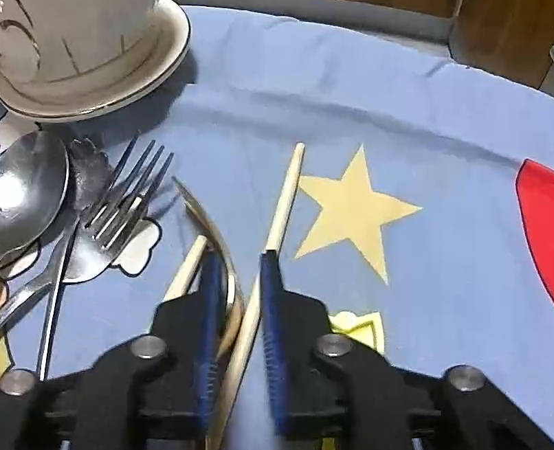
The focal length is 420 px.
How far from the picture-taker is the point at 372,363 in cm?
8.1

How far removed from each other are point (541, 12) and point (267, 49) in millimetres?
558

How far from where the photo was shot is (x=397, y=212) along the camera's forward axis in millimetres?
157

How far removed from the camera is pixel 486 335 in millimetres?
133

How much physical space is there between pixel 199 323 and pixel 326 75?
137mm

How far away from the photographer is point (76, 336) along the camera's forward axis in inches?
5.10

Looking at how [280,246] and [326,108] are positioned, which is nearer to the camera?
[280,246]

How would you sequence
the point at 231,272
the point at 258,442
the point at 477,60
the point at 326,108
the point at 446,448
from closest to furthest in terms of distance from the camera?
the point at 446,448 → the point at 258,442 → the point at 231,272 → the point at 326,108 → the point at 477,60

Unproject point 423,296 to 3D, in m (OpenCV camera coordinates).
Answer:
(0.051, 0.026, 0.141)

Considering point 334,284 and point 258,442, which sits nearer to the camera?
point 258,442

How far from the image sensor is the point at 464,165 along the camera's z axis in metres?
0.17

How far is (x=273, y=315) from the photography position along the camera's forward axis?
0.10 meters

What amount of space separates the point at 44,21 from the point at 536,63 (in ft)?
2.16

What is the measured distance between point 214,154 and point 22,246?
0.09 meters

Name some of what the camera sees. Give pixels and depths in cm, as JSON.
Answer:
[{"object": "gold fork", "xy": [214, 235], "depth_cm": 14.9}]

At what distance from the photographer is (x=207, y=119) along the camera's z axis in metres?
0.17

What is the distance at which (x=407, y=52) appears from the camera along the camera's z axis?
7.92 inches

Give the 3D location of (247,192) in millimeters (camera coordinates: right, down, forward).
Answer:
(-11, -12, 160)
